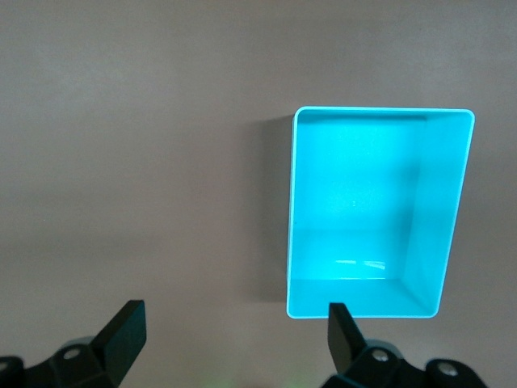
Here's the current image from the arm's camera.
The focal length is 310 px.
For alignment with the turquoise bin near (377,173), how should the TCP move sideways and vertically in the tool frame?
8.4 inches right; 2.1 inches up

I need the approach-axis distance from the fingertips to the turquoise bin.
Approximately 14.6 inches

